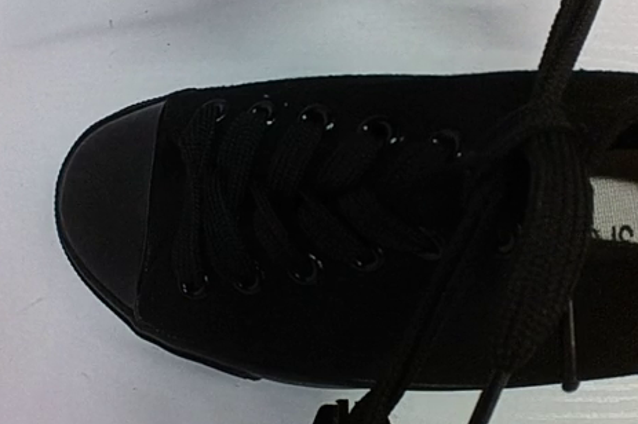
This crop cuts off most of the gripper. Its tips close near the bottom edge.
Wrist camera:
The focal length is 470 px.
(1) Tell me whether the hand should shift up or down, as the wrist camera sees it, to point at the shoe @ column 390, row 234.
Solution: Up.
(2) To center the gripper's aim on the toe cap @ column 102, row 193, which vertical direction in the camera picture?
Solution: Up.
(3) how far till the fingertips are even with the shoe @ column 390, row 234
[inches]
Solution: Approx. 0.9 in.
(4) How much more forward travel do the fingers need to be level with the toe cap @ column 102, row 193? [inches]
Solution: Approx. 2.1 in.
